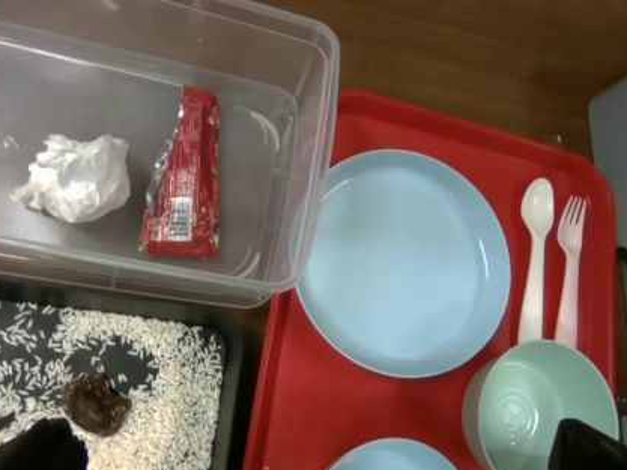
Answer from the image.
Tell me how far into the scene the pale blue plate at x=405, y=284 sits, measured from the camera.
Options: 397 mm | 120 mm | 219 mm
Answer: 397 mm
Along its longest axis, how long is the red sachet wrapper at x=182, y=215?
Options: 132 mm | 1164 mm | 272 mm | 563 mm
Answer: 132 mm
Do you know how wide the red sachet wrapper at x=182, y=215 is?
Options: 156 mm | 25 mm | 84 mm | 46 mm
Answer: 46 mm
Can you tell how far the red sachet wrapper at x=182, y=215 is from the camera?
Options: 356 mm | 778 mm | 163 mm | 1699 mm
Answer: 356 mm
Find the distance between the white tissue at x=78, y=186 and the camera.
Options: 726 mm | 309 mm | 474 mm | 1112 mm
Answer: 309 mm
